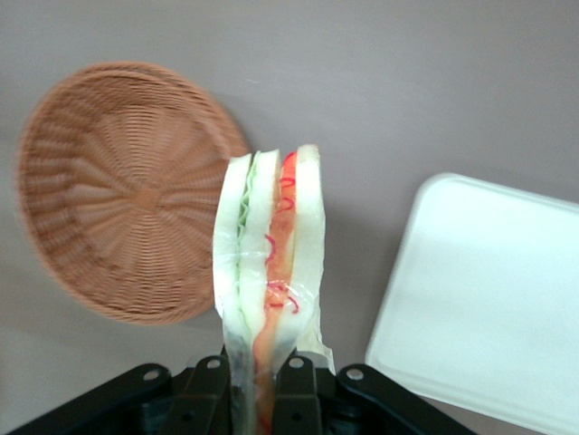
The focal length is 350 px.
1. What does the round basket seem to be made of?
Woven wicker or a similar material
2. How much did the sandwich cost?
I can't tell what the sandwich cost from the photo.
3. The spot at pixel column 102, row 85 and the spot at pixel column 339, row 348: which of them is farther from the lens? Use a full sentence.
Looking at the spot at pixel column 102, row 85 and the spot at pixel column 339, row 348, the one further back is the spot at pixel column 339, row 348.
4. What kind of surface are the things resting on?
A plain, smooth grey surface
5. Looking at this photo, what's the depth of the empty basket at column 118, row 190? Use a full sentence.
The depth at the empty basket at column 118, row 190 is 43.5cm.
